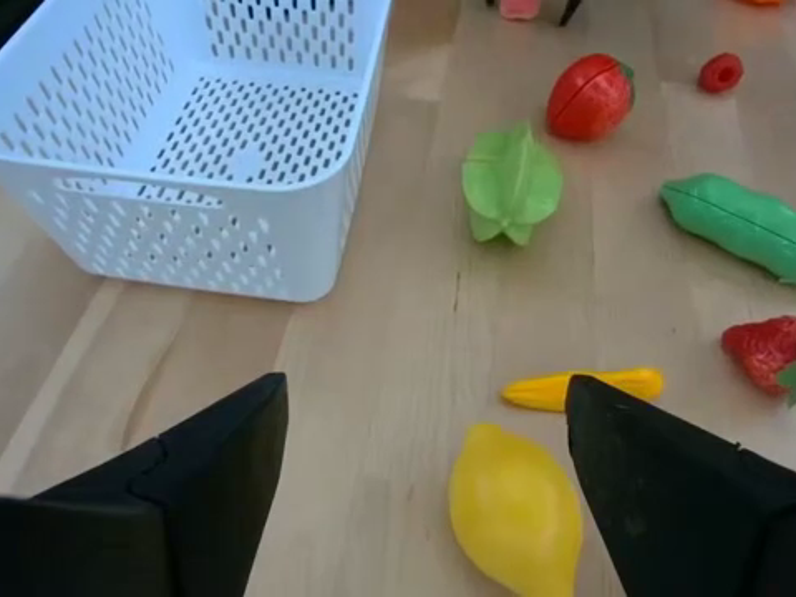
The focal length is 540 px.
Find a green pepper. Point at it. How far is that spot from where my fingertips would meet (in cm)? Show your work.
Where the fingertips would meet: at (422, 397), depth ≈ 11.0 cm
Green pepper: at (511, 183), depth ≈ 24.7 cm
Ahead = object depth - fingertip depth = 24.7 - 11.0 = 13.7 cm
Right of the fingertips ≈ 5.4 cm
Down from the fingertips ≈ -7.5 cm
Distance = sqrt(ahead^2 + right^2 + down^2) = sqrt(13.7^2 + 5.4^2 + (-7.5)^2) = 16.5 cm
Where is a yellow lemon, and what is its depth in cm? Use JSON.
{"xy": [516, 508], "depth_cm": 17.0}
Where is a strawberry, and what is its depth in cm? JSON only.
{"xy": [780, 355], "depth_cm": 22.0}
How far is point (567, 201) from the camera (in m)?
0.29
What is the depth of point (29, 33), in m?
0.21
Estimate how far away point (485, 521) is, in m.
0.17
